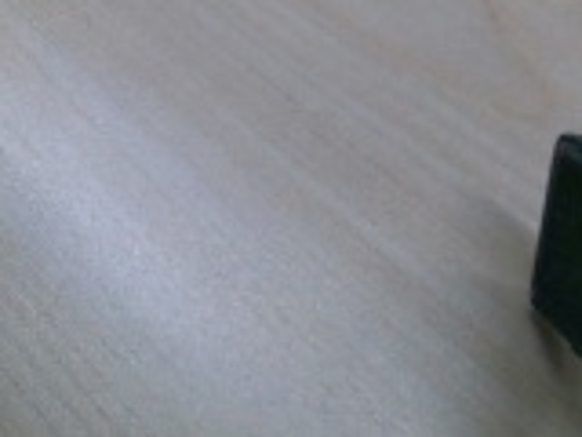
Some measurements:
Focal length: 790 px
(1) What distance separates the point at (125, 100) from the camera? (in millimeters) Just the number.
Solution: 114
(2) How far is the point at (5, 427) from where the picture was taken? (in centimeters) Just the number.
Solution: 9.4
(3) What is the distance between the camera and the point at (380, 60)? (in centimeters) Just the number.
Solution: 12.2
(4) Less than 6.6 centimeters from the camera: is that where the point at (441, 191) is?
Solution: No.
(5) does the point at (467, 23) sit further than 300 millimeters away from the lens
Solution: No.
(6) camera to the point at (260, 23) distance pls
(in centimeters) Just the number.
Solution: 12.2
